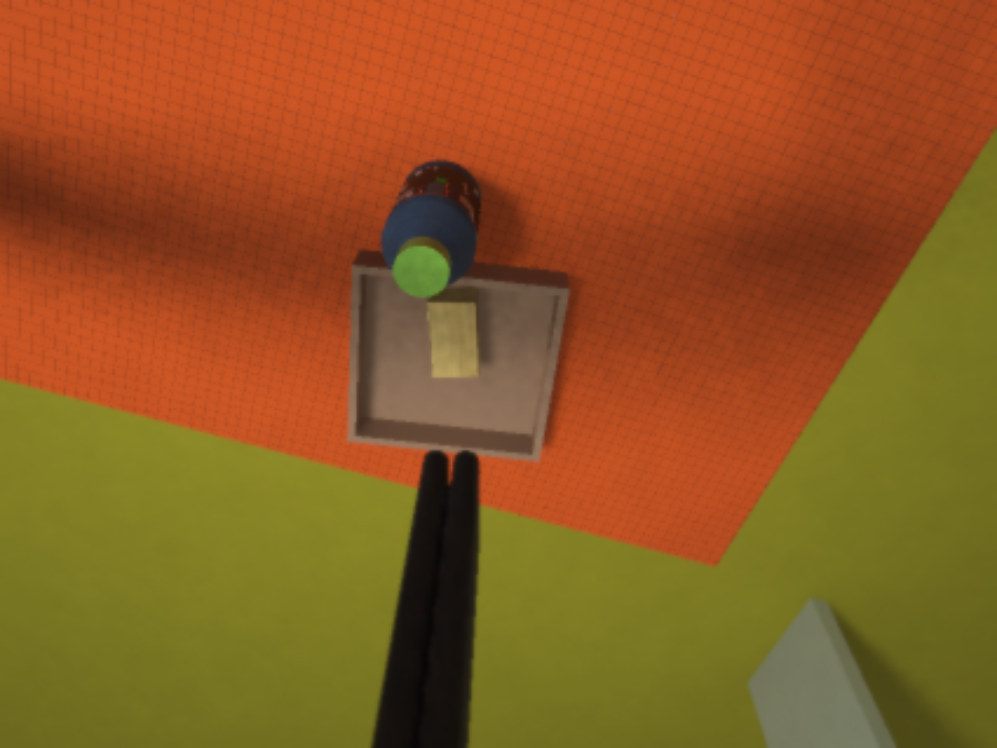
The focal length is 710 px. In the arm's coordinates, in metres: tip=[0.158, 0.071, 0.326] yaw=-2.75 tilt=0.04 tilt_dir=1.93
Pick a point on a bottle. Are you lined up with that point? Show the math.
Bottle: pixel (432, 228)
Spot straight below the gripper: (495, 103)
Offset right in the image ≈ -0.032 m
Offset up in the image ≈ -0.048 m
Image right, in the arm's axes = (cos(yaw), sin(yaw)) = (cos(-2.75), sin(-2.75)) = (-0.924, -0.382)
Image up, in the arm's axes = (-sin(yaw), cos(yaw)) = (0.382, -0.924)
Move = offset right × image right + offset up × image up = -0.032 × (-0.924, -0.382) + (-0.048) × (0.382, -0.924) = (0.011, 0.057) m
New position = tip + move = (0.158, 0.071) + (0.011, 0.057) = (0.169, 0.128) m
Length of the move = √(0.011² + 0.057²) = 0.058 m
Lined up (within 0.02 m)? 0.058 ≥ 0.02, so no
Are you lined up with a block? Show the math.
Block: pixel (453, 331)
Spot straight below the gripper: (495, 103)
Offset right in the image ≈ -0.028 m
Offset up in the image ≈ -0.152 m
Image right, in the arm's axes = (cos(yaw), sin(yaw)) = (cos(-2.75), sin(-2.75)) = (-0.924, -0.382)
Image up, in the arm's axes = (-sin(yaw), cos(yaw)) = (0.382, -0.924)
Move = offset right × image right + offset up × image up = -0.028 × (-0.924, -0.382) + (-0.152) × (0.382, -0.924) = (-0.032, 0.151) m
New position = tip + move = (0.158, 0.071) + (-0.032, 0.151) = (0.126, 0.222) m
Length of the move = √((-0.032)² + 0.151²) = 0.154 m
Lined up (within 0.02 m)? 0.154 ≥ 0.02, so no
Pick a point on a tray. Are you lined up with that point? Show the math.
Tray: pixel (453, 406)
Spot straight below the gripper: (495, 103)
Offset right in the image ≈ -0.031 m
Offset up in the image ≈ -0.233 m
Image right, in the arm's axes = (cos(yaw), sin(yaw)) = (cos(-2.75), sin(-2.75)) = (-0.924, -0.382)
Image up, in the arm's axes = (-sin(yaw), cos(yaw)) = (0.382, -0.924)
Move = offset right × image right + offset up × image up = -0.031 × (-0.924, -0.382) + (-0.233) × (0.382, -0.924) = (-0.060, 0.227) m
New position = tip + move = (0.158, 0.071) + (-0.060, 0.227) = (0.098, 0.298) m
Length of the move = √((-0.060)² + 0.227²) = 0.235 m
Lined up (within 0.02 m)? 0.235 ≥ 0.02, so no
